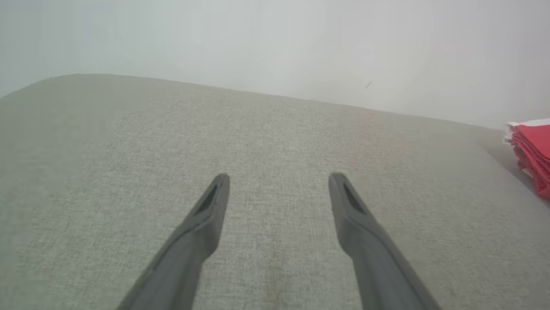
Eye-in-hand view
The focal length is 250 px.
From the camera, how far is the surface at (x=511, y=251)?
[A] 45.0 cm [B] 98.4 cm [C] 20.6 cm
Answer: C
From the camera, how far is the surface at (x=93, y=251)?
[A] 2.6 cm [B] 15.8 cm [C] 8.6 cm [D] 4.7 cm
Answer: B
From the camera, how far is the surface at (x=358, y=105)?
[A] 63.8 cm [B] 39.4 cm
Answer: A
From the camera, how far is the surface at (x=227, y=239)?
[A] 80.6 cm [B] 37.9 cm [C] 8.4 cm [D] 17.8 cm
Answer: D
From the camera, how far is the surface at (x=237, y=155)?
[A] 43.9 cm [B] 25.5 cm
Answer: B
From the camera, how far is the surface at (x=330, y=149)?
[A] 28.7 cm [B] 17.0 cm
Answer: A
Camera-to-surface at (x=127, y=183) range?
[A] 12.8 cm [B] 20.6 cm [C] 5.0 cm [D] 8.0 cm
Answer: B
